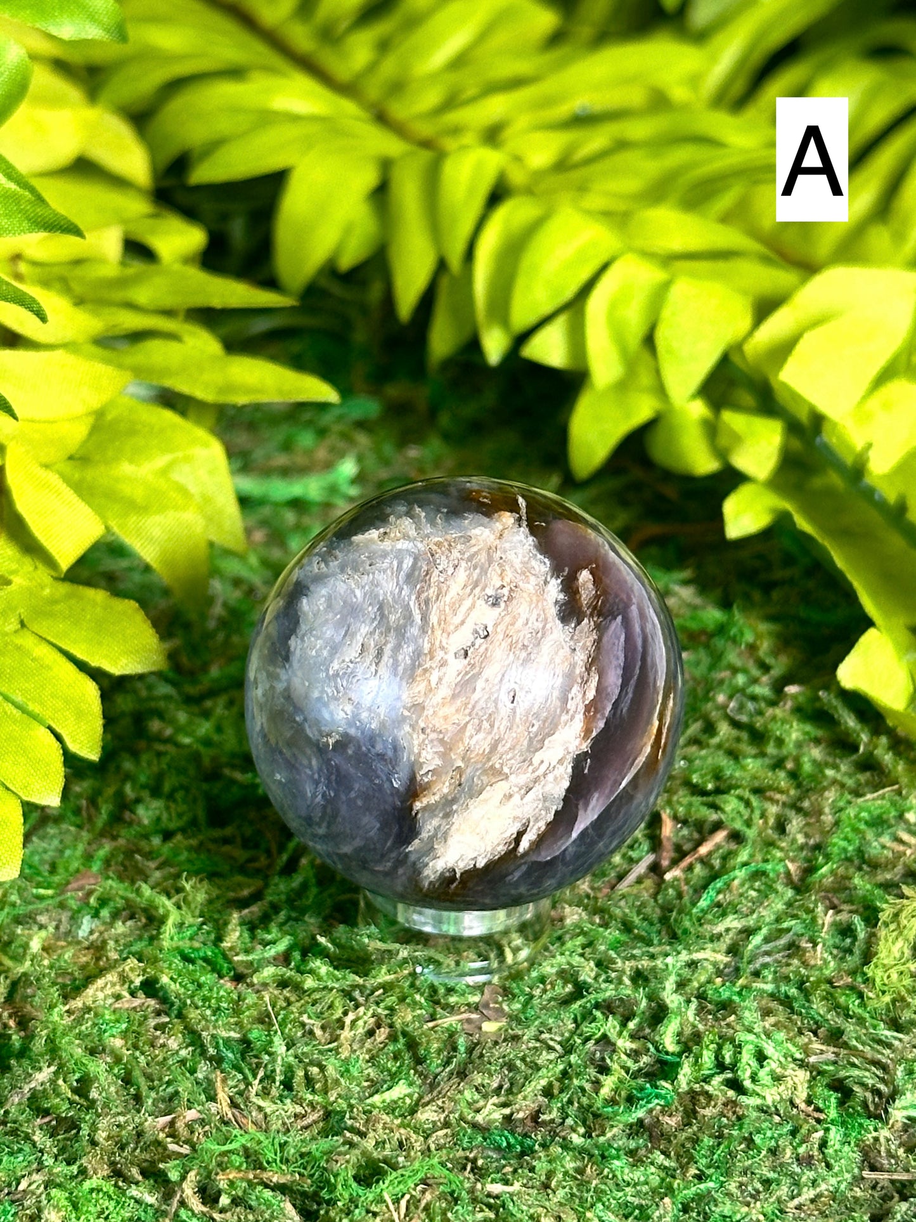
the polished stone sphere at <466, 695> grasp width: 6 centimetres
the clear glass sphere stand camera distance: 27 centimetres
foreground pick, the artificial fern leaf at <213, 373> vs the polished stone sphere at <466, 695>: the polished stone sphere
